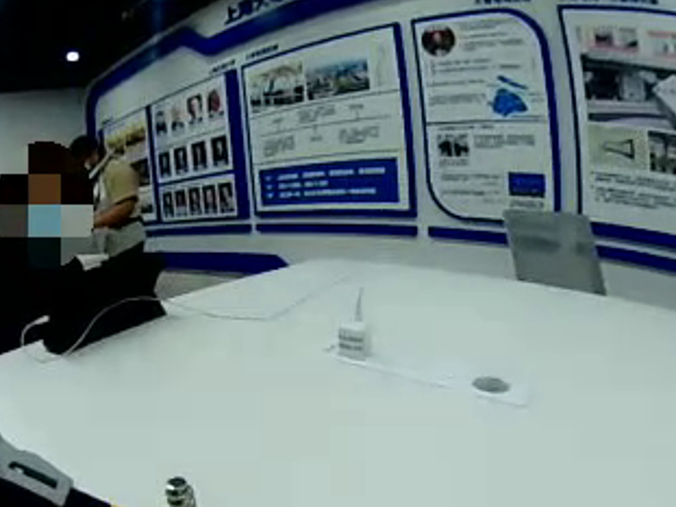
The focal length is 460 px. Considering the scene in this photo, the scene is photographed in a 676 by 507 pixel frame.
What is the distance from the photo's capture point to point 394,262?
259.0 centimetres

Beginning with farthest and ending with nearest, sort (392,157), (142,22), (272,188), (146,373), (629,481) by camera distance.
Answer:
1. (142,22)
2. (272,188)
3. (392,157)
4. (146,373)
5. (629,481)

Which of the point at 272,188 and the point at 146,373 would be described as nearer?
the point at 146,373

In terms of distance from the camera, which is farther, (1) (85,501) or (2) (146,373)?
(2) (146,373)

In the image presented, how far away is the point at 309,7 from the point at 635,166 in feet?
6.522

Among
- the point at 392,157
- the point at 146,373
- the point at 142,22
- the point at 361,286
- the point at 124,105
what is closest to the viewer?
the point at 146,373

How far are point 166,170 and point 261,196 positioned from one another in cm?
113.9

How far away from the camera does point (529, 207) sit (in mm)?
2064

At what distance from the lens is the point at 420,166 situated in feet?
7.793

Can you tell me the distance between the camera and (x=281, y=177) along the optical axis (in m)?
2.959

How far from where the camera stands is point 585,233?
4.795ft

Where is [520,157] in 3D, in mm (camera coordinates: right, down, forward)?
(867, -493, 2042)

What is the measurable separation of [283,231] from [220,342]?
8.043ft

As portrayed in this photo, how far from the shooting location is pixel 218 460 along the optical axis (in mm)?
324

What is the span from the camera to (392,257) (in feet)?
8.510

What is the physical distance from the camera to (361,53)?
7.978 feet

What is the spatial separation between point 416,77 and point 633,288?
1.458 m

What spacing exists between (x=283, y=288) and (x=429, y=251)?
160.7 cm

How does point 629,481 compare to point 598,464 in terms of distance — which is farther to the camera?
point 598,464

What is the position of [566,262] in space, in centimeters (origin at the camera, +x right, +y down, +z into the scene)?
(74.7, -1.3, 137.5)

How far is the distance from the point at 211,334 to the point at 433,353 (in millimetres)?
326

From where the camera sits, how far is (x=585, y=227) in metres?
1.476

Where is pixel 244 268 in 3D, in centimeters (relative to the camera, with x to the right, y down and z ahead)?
(-68.7, 10.5, 334.6)
